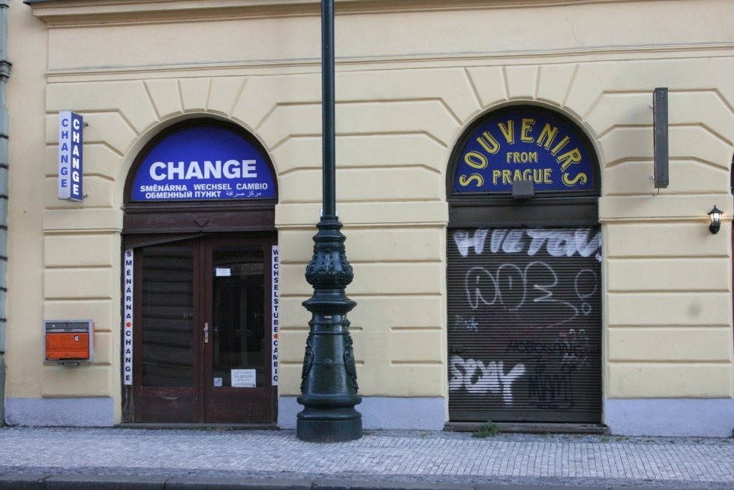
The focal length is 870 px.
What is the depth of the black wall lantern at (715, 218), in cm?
990.6
